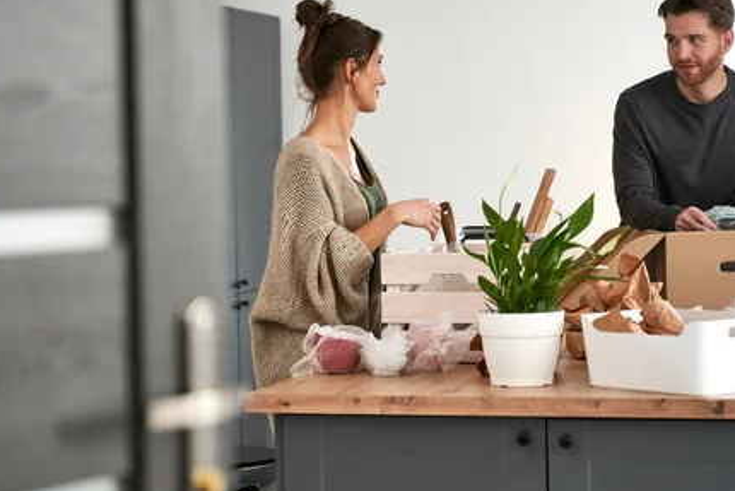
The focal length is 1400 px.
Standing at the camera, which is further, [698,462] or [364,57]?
[364,57]

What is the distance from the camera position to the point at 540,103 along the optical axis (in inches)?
258

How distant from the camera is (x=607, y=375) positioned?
2.69 meters

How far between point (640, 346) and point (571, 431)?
0.68ft

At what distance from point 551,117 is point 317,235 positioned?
3404 millimetres

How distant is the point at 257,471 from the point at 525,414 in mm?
3478

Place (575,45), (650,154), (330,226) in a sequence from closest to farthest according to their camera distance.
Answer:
(330,226)
(650,154)
(575,45)

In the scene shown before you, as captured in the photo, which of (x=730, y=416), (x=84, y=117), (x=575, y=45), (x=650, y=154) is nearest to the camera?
(x=84, y=117)

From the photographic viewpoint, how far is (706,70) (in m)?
4.18

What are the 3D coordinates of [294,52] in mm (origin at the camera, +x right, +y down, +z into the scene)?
(-350, -931, 6740)

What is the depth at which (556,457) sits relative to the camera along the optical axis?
103 inches

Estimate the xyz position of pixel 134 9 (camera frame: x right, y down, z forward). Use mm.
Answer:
(-232, -235, 1390)

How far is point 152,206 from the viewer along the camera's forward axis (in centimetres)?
140

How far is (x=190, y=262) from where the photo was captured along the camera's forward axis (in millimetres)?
1444

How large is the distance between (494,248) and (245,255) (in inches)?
136

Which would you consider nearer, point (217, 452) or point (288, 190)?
point (217, 452)

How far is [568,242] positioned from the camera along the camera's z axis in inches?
109

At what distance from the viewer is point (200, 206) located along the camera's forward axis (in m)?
1.46

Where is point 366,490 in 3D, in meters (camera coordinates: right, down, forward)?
(0.00, 0.47, 2.70)

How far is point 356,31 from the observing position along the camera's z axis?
3653 mm

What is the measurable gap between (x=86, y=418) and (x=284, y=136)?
18.1ft

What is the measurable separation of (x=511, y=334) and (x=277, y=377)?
0.94 meters
